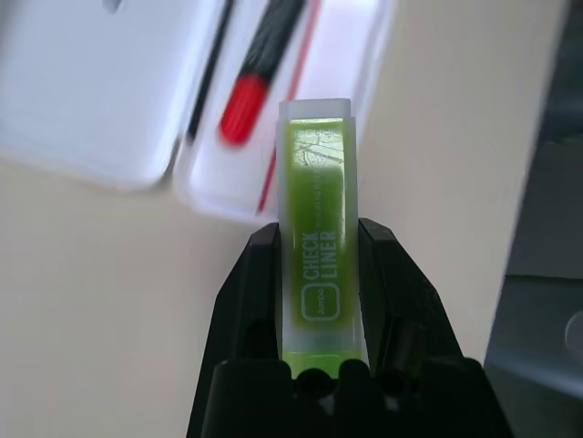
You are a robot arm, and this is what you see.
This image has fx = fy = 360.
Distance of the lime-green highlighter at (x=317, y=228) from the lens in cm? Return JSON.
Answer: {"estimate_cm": 11.2}
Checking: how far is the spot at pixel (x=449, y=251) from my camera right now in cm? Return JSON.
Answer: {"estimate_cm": 17.4}
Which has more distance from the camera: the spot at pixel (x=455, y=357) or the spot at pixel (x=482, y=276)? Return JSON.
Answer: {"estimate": "spot at pixel (x=482, y=276)"}
